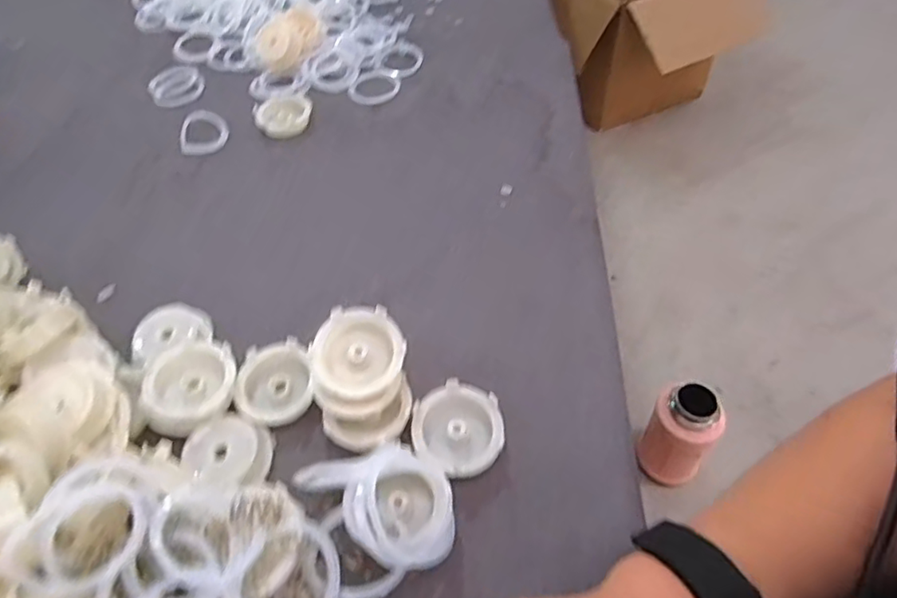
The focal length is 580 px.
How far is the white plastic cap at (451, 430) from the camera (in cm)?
35.3
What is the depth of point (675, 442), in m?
0.88
